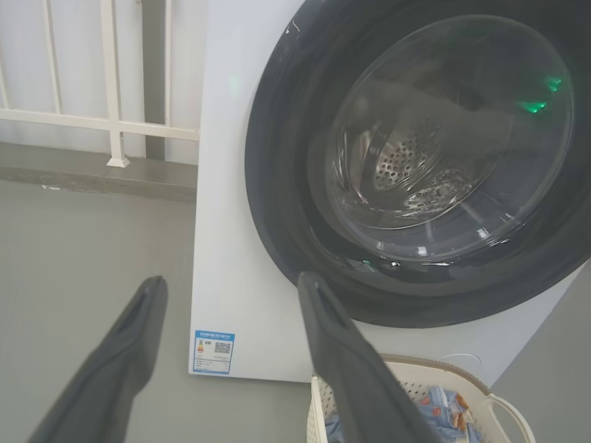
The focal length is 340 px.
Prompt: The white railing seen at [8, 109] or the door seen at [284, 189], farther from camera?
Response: The white railing.

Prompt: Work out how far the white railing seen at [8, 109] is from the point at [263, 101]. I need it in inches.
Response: ~50.0 inches.

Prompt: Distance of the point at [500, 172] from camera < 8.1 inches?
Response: Nope.

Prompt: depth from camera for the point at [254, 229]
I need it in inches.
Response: ~18.0 inches.

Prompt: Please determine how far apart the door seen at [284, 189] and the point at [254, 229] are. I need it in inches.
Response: ~2.9 inches.

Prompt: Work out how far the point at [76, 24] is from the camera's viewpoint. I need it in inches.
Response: ~41.5 inches.

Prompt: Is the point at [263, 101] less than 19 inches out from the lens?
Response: Yep.

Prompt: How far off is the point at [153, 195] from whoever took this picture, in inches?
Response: ~47.2 inches.

